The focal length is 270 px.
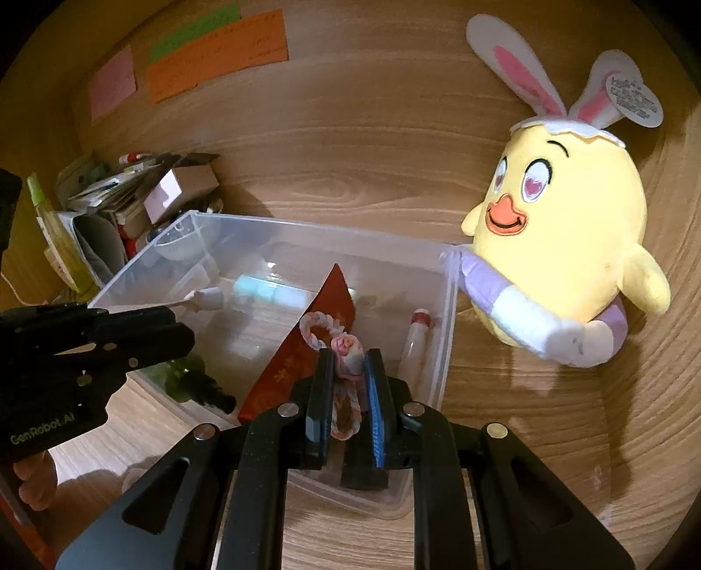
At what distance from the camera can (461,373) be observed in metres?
0.184

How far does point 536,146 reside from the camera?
12.0 cm

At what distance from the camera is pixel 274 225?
0.211m

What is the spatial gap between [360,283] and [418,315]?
5.6cm

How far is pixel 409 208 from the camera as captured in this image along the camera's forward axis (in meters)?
0.280

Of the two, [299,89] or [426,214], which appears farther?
[426,214]

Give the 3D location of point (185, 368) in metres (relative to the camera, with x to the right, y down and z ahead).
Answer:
(-0.108, 0.053, 0.156)

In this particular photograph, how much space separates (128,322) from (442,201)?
289 millimetres

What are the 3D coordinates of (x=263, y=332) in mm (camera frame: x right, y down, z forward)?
(-71, 35, 225)

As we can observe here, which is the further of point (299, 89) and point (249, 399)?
point (299, 89)

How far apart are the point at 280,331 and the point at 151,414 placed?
0.140m

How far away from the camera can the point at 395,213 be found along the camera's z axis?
0.288 metres

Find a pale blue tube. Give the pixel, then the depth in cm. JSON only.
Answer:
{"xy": [267, 290], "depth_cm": 23.6}

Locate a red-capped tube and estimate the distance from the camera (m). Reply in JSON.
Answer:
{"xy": [416, 342], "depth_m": 0.189}

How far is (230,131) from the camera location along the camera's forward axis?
0.835 feet

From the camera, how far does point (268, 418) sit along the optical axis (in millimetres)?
74

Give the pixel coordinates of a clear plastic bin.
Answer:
[447, 316]

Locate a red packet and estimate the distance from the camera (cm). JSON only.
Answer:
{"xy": [302, 347], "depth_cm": 14.6}

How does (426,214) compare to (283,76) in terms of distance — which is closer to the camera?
(283,76)

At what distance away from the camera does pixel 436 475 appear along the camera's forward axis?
5.2 centimetres
